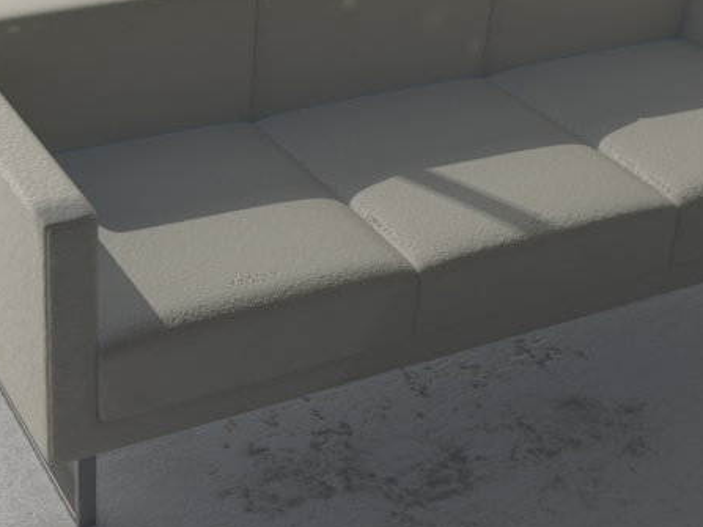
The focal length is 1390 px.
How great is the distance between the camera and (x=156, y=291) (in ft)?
7.23

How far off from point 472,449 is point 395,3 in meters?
0.90

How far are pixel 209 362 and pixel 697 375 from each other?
1076mm

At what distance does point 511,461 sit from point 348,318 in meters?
0.44

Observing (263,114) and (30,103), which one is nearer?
(30,103)

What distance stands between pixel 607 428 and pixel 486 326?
0.31 meters

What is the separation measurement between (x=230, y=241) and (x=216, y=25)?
50 cm

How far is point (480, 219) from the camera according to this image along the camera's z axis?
8.18ft

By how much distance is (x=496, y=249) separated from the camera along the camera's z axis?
96.0 inches

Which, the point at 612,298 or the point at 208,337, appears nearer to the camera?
the point at 208,337

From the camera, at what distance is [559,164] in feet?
8.83

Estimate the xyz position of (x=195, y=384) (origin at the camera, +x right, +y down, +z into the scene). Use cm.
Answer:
(-25, 19, 221)

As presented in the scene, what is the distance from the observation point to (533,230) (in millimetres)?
2487

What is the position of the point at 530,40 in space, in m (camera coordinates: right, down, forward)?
(0.39, -0.49, 3.07)

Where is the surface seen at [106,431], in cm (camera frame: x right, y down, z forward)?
(-38, 26, 218)

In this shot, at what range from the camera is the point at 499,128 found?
2.80 metres

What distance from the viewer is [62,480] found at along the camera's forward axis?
7.71ft

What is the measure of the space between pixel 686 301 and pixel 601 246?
0.55 metres

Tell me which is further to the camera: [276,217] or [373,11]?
[373,11]

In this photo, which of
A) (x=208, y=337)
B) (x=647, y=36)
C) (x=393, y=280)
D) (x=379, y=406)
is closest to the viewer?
(x=208, y=337)

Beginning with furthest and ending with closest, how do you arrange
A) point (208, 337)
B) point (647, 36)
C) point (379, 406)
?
point (647, 36), point (379, 406), point (208, 337)

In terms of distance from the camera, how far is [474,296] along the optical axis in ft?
8.04

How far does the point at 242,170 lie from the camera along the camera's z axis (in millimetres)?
2561
